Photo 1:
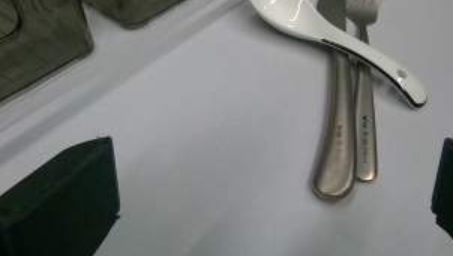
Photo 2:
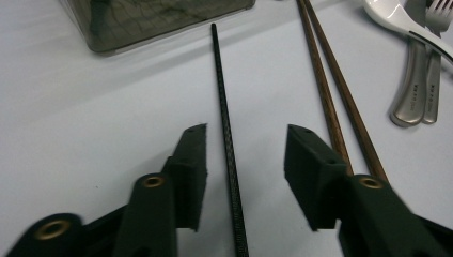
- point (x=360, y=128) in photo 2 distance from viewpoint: 15 cm
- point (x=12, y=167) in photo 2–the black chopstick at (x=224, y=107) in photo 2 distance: 12 cm
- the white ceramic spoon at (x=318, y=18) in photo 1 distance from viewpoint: 21 cm
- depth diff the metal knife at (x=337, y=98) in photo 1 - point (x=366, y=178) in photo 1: 3 cm
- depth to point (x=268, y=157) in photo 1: 16 cm
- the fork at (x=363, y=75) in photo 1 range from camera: 19 cm
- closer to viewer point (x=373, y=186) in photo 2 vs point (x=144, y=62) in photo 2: point (x=373, y=186) in photo 2
